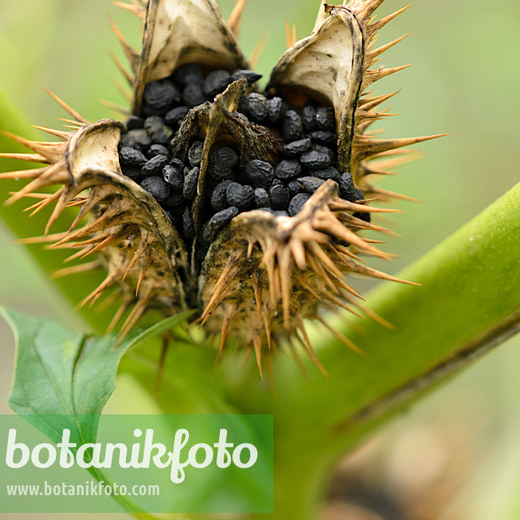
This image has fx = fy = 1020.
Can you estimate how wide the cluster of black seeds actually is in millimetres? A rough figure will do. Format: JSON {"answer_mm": 26}
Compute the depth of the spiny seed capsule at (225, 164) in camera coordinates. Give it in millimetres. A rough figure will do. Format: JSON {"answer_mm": 111}
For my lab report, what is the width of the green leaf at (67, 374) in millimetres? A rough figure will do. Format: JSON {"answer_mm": 16}
